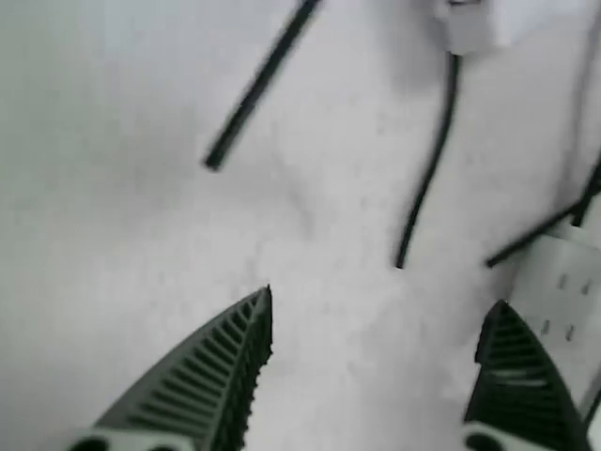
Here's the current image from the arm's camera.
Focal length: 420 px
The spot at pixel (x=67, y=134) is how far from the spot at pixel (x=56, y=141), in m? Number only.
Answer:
0.006
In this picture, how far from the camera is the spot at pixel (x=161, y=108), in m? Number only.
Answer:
0.197
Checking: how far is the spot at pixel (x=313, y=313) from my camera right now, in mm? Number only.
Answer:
206
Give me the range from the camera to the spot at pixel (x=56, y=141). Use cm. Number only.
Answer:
19.8
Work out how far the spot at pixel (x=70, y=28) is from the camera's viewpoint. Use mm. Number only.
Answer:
194
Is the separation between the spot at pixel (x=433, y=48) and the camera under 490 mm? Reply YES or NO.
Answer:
YES
